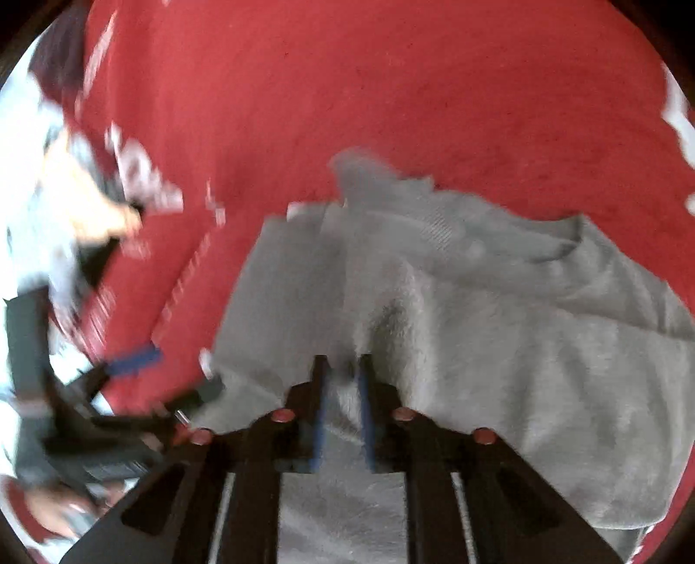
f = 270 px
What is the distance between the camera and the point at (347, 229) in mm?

229 millimeters

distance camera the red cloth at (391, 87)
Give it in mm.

154 millimeters

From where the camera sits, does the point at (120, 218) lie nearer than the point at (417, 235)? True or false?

False

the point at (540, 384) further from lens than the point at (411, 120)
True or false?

False

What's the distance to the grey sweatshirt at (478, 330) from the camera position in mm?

163 millimeters

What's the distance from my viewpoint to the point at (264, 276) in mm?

226 millimeters

